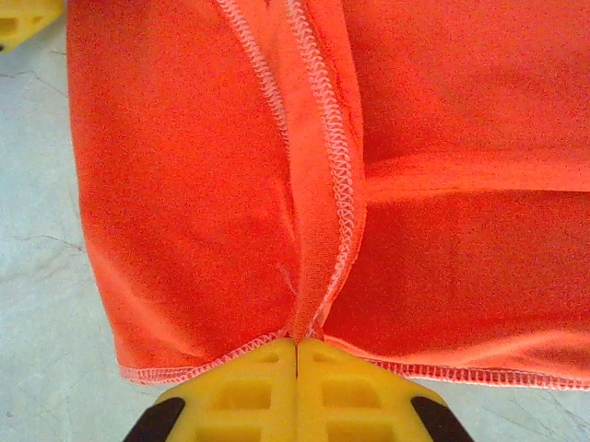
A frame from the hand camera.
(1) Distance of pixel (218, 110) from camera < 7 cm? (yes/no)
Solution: No
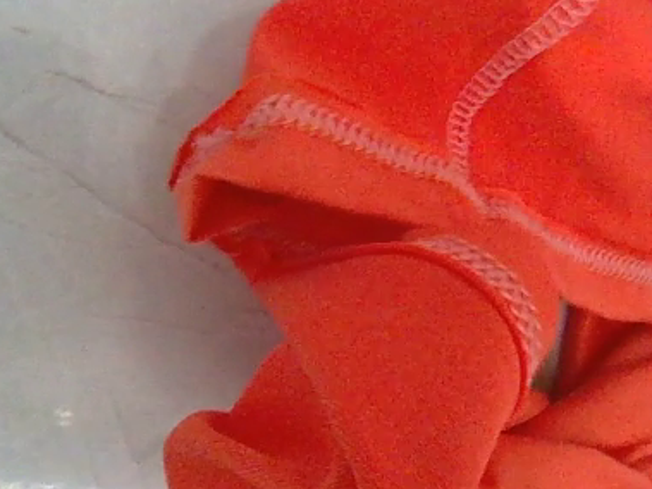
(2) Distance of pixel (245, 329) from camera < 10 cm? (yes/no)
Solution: No
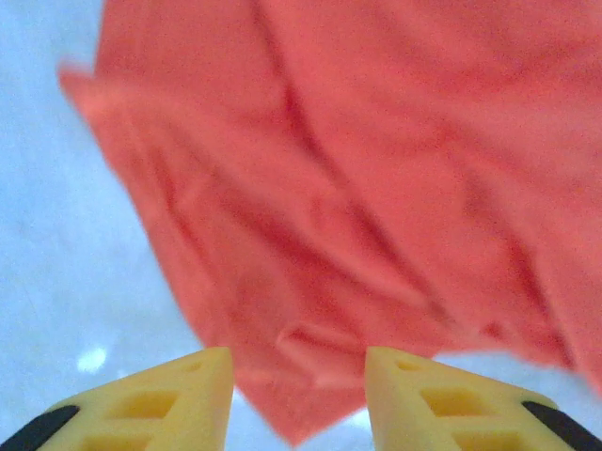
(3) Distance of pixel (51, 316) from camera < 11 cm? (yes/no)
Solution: No
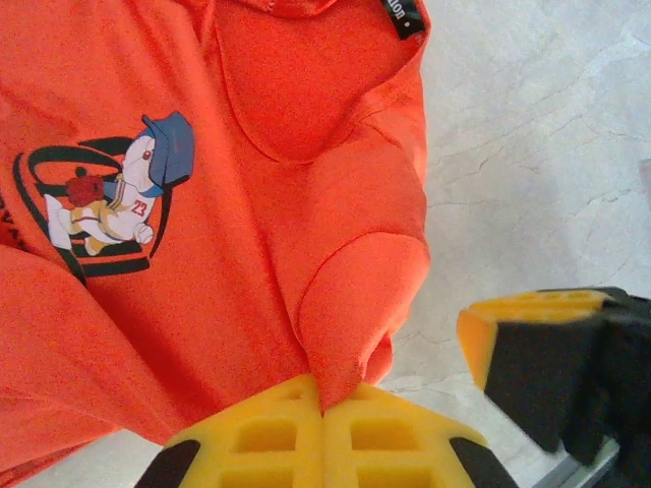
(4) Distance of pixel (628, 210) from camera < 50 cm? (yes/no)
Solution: Yes
